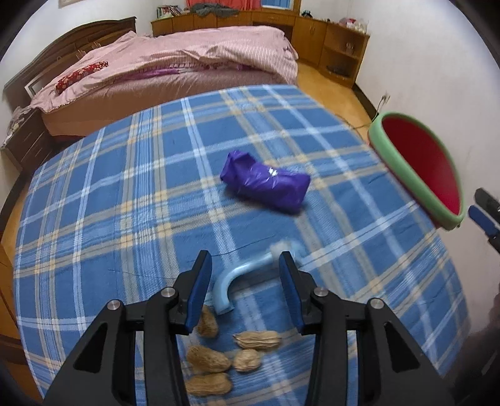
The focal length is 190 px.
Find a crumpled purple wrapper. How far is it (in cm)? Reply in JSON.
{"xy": [266, 184], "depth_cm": 15.4}
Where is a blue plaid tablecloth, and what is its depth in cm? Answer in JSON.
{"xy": [124, 203], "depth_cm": 16.3}
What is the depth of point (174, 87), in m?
0.64
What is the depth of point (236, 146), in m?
0.21
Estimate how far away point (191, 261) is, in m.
0.14
